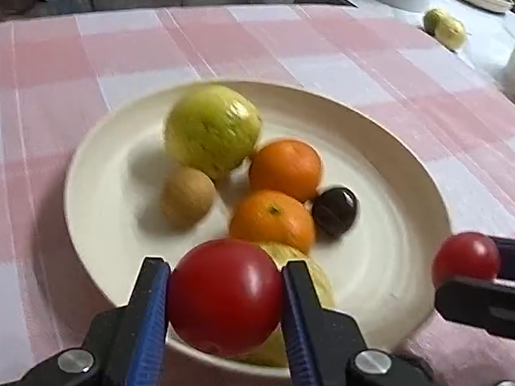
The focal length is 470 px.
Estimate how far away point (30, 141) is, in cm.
25.7
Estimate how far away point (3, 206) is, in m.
0.216
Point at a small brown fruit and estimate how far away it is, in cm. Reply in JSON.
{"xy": [187, 196], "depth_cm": 20.9}
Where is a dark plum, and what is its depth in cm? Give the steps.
Position in the image: (333, 211)
Endpoints: (327, 188), (344, 234)
Apparent size = sqrt((344 - 327)^2 + (234 - 188)^2) = 49 px
Actual size: about 2.4 cm
Depth = focal length * actual size / apparent size = 470 * 2.4 / 49 = 23.0 cm
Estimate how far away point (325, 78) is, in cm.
37.5
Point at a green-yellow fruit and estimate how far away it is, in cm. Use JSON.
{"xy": [212, 129], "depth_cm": 22.1}
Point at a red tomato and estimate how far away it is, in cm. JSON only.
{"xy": [226, 305], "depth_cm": 10.6}
